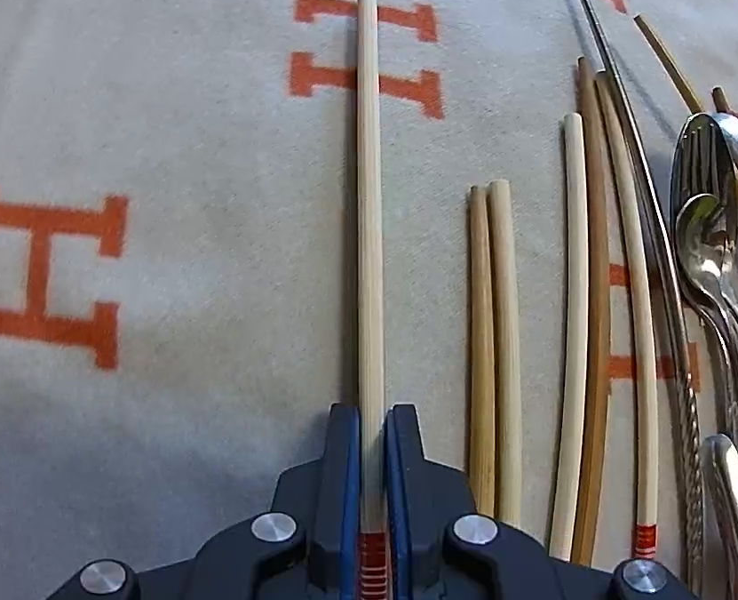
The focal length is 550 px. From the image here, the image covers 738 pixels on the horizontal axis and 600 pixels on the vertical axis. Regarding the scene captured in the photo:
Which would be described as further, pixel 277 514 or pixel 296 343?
pixel 296 343

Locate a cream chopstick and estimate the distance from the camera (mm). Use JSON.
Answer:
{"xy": [369, 217], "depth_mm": 140}

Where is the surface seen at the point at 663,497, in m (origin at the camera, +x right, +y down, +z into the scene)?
(0.093, 0.063, 0.147)

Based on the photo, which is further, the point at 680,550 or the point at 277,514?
the point at 680,550

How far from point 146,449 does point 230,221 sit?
6.0 cm

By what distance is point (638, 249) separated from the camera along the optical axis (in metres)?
0.156

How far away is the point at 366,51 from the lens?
0.489 ft

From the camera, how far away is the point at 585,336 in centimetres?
14.6

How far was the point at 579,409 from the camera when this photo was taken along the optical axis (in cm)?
14.2

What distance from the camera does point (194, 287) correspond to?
0.421 feet

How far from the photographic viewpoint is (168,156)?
0.133m

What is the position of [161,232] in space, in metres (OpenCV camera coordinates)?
(-0.052, -0.017, 0.129)

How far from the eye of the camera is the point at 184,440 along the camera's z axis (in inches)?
4.78

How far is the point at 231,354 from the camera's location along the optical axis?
0.128 meters

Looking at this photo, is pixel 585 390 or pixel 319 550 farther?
pixel 585 390

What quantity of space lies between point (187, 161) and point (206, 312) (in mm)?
40

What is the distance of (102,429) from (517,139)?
0.462 ft

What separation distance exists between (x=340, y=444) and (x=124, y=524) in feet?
0.195
